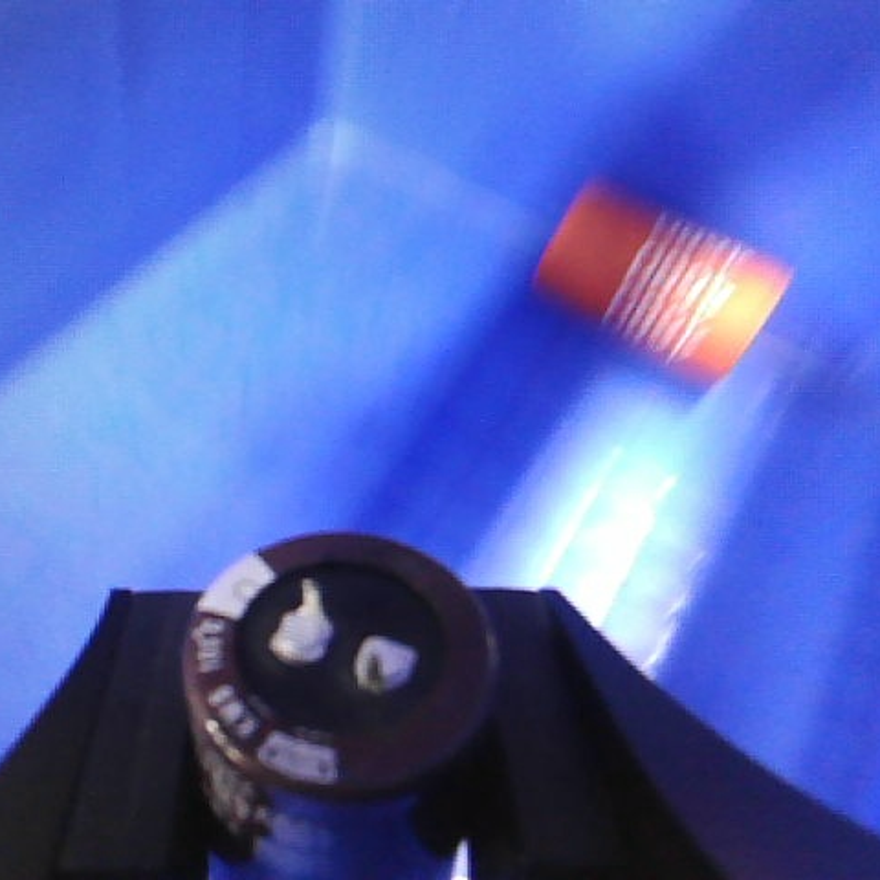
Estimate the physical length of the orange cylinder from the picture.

Roughly 3 in

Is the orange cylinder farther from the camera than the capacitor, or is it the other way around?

The orange cylinder

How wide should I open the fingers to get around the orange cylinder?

Roughly 2 in

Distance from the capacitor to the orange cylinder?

Roughly 12 in

